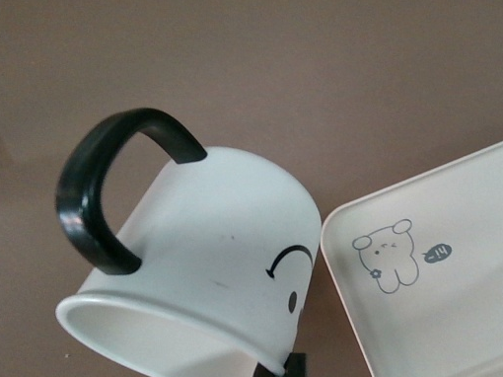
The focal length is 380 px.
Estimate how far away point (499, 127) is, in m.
0.361
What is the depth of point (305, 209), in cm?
16.6
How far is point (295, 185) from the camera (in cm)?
16.7
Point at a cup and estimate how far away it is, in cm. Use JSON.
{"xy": [191, 298], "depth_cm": 12.0}
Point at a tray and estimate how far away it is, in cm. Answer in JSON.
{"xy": [439, 259], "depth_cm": 36.9}
